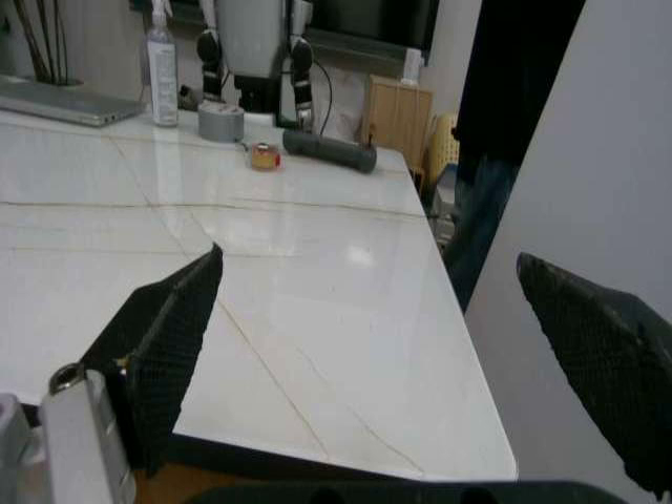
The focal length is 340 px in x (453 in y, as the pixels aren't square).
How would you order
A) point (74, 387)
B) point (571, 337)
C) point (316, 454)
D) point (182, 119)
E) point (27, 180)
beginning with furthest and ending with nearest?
point (182, 119) → point (27, 180) → point (316, 454) → point (571, 337) → point (74, 387)

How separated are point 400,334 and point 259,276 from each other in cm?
16.6

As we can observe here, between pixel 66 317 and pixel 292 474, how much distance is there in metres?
0.230

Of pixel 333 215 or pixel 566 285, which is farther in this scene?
pixel 333 215

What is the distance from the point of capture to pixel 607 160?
1.356ft

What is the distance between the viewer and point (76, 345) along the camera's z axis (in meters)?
0.281

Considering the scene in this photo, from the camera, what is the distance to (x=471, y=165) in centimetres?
89.7

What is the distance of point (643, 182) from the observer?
0.366 meters

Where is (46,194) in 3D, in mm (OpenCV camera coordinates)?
(-394, -62, 466)

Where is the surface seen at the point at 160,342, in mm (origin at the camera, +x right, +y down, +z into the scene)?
(-40, 16, 79)

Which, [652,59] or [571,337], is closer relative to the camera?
[571,337]

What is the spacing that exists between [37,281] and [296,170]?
0.447m

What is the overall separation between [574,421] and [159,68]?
0.883 m

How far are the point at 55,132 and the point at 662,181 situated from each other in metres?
0.940

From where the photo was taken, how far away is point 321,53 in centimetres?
234.1

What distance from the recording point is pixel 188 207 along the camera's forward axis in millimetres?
498

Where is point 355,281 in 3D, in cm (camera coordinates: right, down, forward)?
(2.8, 2.5, 41.6)

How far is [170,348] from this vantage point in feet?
0.274

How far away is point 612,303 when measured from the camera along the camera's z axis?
84 millimetres

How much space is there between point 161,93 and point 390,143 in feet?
5.573

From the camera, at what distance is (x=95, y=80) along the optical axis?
254.2 centimetres

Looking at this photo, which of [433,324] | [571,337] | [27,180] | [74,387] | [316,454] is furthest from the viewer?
[27,180]

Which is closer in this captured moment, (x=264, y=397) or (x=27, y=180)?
(x=264, y=397)
